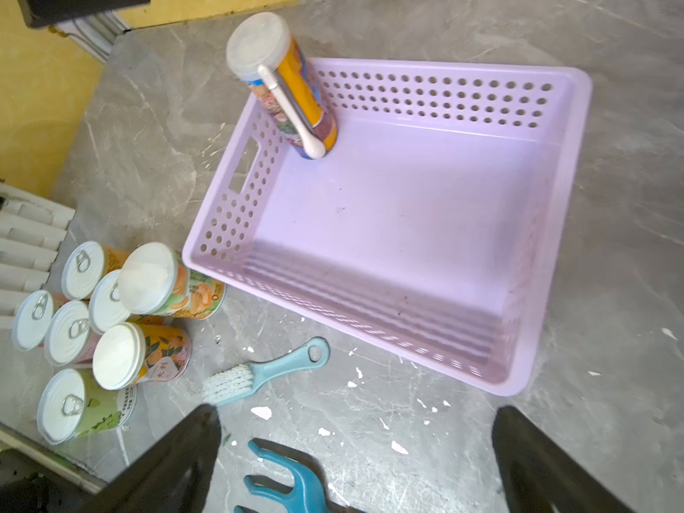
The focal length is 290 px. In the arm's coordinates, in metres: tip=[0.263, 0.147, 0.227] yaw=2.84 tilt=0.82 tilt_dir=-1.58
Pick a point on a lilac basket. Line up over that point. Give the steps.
Lilac basket: at (398, 238)
Spot straight below the gripper: (414, 377)
Gap right in the picture: about -0.010 m
Gap up in the picture: about 0.140 m
Picture right, in the arm's axes = (cos(yaw), sin(yaw)) = (cos(2.84), sin(2.84)) = (-0.955, 0.297)
Picture up, in the arm's axes = (-sin(yaw), cos(yaw)) = (-0.297, -0.955)
Move = gap right * picture right + gap up * picture up = -0.010 * (-0.955, 0.297) + 0.140 * (-0.297, -0.955) = (-0.032, -0.137) m
Goal = tip + move = (0.263, 0.147) + (-0.032, -0.137) = (0.231, 0.010) m
Length of the move = sqrt((-0.032)^2 + (-0.137)^2) = 0.141 m
Lined up before moving (within 0.02 m)? 0.141 >= 0.02, so no
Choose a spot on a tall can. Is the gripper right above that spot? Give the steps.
Tall can: at (261, 44)
Spot straight below the gripper: (414, 377)
Gap right in the picture: about -0.111 m
Gap up in the picture: about 0.277 m
Picture right, in the arm's axes = (cos(yaw), sin(yaw)) = (cos(2.84), sin(2.84)) = (-0.955, 0.297)
Picture up, in the arm's axes = (-sin(yaw), cos(yaw)) = (-0.297, -0.955)
Move = gap right * picture right + gap up * picture up = -0.111 * (-0.955, 0.297) + 0.277 * (-0.297, -0.955) = (0.024, -0.298) m
Goal = tip + move = (0.263, 0.147) + (0.024, -0.298) = (0.287, -0.151) m
Length of the move = sqrt(0.024^2 + (-0.298)^2) = 0.299 m
Lined up (within 0.02 m)? 0.299 >= 0.02, so no
